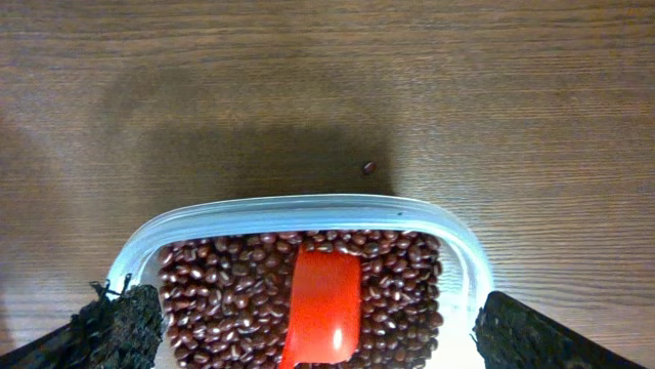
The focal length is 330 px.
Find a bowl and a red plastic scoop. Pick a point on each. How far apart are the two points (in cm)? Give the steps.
Bowl: at (305, 211), depth ≈ 12.6 cm
Red plastic scoop: at (323, 314), depth ≈ 14.4 cm
Gap across the image ≈ 4.6 cm
Depth gap = 14.4 - 12.6 = 1.8 cm
Distance = √(gap across the image² + depth gap²) = √(4.6² + 1.8²) = 4.9 cm
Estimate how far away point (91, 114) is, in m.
0.185
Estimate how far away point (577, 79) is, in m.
0.190
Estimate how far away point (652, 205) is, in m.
0.212
